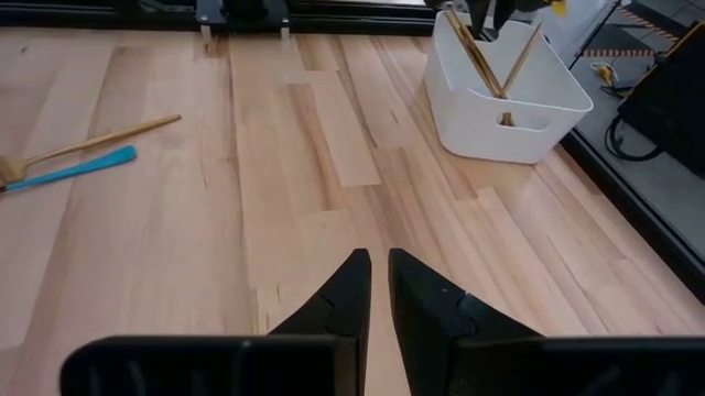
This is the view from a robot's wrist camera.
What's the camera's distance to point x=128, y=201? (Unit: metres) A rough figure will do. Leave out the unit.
0.30
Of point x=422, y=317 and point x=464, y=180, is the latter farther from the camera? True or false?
true
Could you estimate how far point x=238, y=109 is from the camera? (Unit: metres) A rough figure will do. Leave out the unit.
0.40
